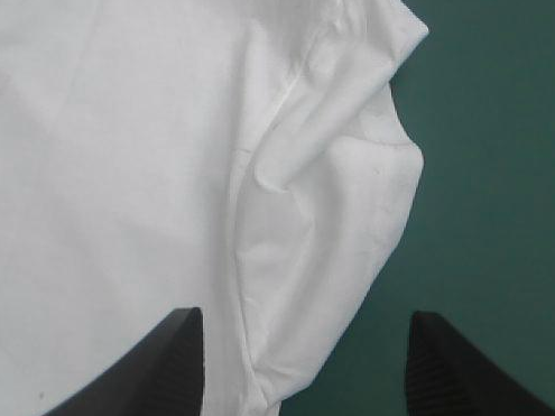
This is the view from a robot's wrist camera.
Q: How far does pixel 524,344 lie from the point of view of this shot?
(A) 11.1 cm
(B) 17.8 cm
(C) 28.3 cm
A: (C)
Q: What distance separates pixel 85,179 from the camera?
(A) 114.0 cm
(B) 15.7 cm
(C) 58.8 cm
(D) 30.4 cm
A: (D)
Q: What distance is pixel 488,298 from the camera at?
(A) 54.0 cm
(B) 28.6 cm
(C) 15.2 cm
(D) 8.1 cm
A: (B)
Q: Can you tell how far pixel 261,343 is from the camera?
(A) 28.8 cm
(B) 16.4 cm
(C) 9.3 cm
(D) 50.5 cm
A: (A)
Q: the depth at pixel 264,378?
(A) 43.8 cm
(B) 67.6 cm
(C) 28.4 cm
A: (C)
Q: Would you say pixel 133,45 lies more than 60 cm from where the camera is?
(A) No
(B) Yes
A: (A)
